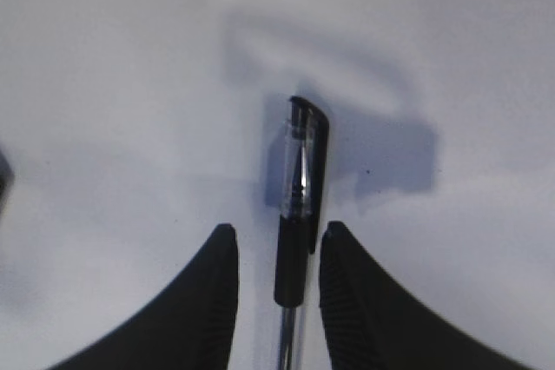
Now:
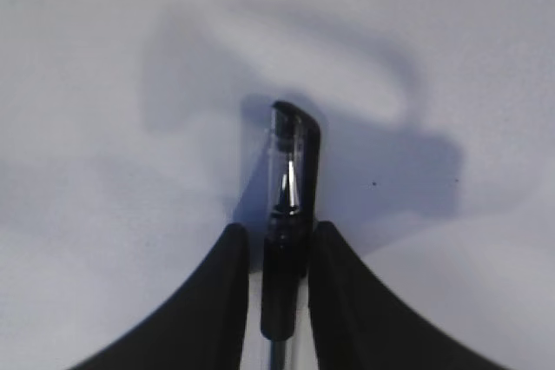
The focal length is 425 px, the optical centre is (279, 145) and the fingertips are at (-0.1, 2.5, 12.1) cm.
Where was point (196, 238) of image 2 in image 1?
[218, 215]
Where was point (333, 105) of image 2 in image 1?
[339, 100]
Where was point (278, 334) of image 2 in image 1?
[288, 302]
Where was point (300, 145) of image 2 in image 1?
[312, 134]
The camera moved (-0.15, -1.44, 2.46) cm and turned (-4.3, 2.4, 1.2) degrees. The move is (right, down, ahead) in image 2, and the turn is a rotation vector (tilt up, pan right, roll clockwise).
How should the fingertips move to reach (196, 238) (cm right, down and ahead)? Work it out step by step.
Same point in image 1: (218, 215)
Lens distortion: small
Without the rotation = (218, 215) rotated by (4.3, -2.4, -1.2) degrees = (202, 184)
Parallax in y = 184 - 238 = -54 px
Pixels from centre = 184 - 145 = 39 px
Depth = (focal length * move down - pixels from centre * move ahead) / parallax = (425 * (-1.44) - 39 * 2.46) / (-54) = (-612 - 95.94) / (-54) = -707.94 / (-54) = 13.1 cm
Right of the camera = (x - centre x) * depth / focal length = (196 - 279) * 13.1 / 425 = -2.6 cm
Down from the camera = (y - centre y) * depth / focal length = (238 - 145) * 13.1 / 425 = 2.9 cm
From the fingertips = (right, down, depth) - fingertips = (-2.6, 2.9, 13.1) - (-0.1, 2.5, 12.1) = (-2.5, 0.4, 1.0) cm
Between the fingers? maybe
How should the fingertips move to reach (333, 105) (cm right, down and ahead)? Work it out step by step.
Same point in image 1: (339, 100)
Lens distortion: small
Without the rotation = (339, 100) rotated by (4.3, -2.4, -1.2) degrees = (320, 67)
Parallax in y = 67 - 105 = -38 px
Pixels from centre = 67 - 145 = -78 px
Depth = (focal length * move down - pixels from centre * move ahead) / parallax = (425 * (-1.44) - (-78) * 2.46) / (-38) = (-612 - (-191.88)) / (-38) = -420.12 / (-38) = 11.1 cm
Right of the camera = (x - centre x) * depth / focal length = (333 - 279) * 11.1 / 425 = 1.4 cm
Down from the camera = (y - centre y) * depth / focal length = (105 - 145) * 11.1 / 425 = -1.0 cm
From the fingertips = (right, down, depth) - fingertips = (1.4, -1.0, 11.1) - (-0.1, 2.5, 12.1) = (1.5, -3.5, -1.0) cm
Between the fingers? no
